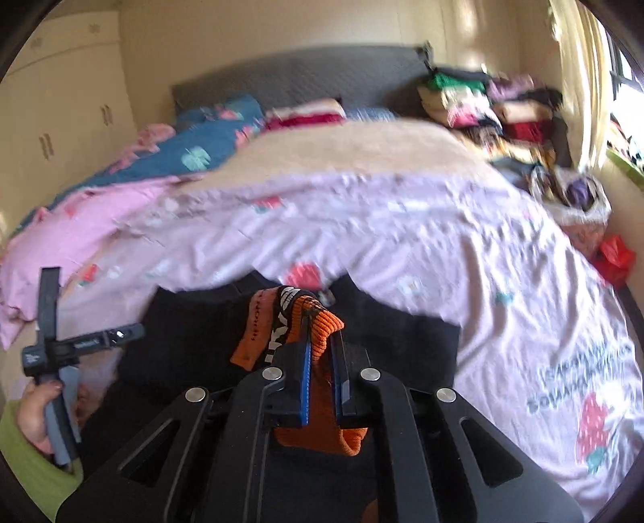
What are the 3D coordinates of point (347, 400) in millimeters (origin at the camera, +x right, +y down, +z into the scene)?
(9, 44, 70)

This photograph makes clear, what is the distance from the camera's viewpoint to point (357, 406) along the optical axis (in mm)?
68

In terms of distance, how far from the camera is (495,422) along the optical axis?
15.6 centimetres

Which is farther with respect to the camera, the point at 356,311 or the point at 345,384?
the point at 356,311

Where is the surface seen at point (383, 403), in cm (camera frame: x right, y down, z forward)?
(1.8, 4.1, 6.2)

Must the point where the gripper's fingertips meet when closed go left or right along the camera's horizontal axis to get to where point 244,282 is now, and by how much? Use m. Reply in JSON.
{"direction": "left", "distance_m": 0.104}

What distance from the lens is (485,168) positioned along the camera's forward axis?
63.2 centimetres

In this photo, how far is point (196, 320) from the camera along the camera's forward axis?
0.267m

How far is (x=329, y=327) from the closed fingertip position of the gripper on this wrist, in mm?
20

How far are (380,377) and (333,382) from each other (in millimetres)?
16

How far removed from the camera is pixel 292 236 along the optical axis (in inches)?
16.78

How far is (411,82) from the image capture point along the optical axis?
4.396ft

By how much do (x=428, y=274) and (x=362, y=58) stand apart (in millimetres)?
1810

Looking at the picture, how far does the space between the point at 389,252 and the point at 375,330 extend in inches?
6.03

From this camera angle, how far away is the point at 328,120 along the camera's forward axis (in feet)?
4.414

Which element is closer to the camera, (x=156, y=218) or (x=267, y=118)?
(x=156, y=218)

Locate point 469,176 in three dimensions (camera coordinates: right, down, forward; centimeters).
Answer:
(43.2, -25.2, 58.5)

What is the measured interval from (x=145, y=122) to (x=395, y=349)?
292.8cm

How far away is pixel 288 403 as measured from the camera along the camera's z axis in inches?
2.68

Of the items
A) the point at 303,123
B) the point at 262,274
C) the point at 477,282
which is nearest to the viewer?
the point at 477,282

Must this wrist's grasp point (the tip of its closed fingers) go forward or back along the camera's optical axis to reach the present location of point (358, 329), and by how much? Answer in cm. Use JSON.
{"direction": "forward", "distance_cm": 13.3}

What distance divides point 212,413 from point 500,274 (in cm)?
39.1

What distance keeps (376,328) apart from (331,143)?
2.983 ft

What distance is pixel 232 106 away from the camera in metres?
1.272

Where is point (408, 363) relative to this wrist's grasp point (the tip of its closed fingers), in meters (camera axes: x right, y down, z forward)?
(0.085, 0.060, 0.088)

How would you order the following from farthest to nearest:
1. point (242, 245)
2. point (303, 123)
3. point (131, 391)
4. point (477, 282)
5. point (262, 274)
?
point (303, 123)
point (242, 245)
point (262, 274)
point (477, 282)
point (131, 391)
